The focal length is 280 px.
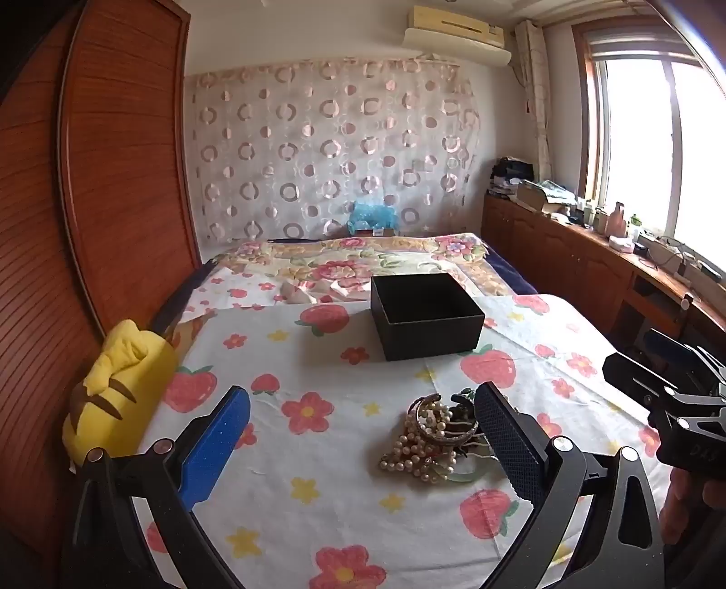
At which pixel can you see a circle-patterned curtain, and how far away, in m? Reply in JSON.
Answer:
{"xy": [326, 149], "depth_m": 1.822}

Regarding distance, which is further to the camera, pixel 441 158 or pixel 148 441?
pixel 441 158

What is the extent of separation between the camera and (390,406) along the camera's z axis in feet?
0.923

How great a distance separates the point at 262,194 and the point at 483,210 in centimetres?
184.6

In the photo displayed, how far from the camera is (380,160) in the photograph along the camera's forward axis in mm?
1924

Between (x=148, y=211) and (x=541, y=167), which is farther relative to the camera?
(x=541, y=167)

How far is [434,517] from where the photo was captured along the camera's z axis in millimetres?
173

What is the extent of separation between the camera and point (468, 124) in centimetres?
176.1

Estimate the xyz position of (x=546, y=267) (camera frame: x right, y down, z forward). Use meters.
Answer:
(1.174, -0.261, 1.489)

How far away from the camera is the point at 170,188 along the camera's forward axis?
0.907 meters

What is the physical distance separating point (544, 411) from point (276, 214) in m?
2.155

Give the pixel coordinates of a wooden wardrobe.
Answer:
(118, 149)

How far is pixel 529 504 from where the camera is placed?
0.167 meters

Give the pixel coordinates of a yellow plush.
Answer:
(113, 389)

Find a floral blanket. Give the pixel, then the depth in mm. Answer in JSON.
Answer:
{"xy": [354, 260], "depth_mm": 1327}

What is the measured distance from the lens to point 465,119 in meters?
1.741

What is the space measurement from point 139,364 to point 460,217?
7.681 feet

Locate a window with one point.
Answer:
(658, 149)

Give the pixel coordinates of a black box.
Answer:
(426, 315)

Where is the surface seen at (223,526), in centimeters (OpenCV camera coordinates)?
(-11.4, 18.0, 15.5)

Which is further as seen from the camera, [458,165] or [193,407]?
[458,165]

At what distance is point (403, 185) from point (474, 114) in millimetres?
892

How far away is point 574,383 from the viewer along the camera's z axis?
0.928 ft
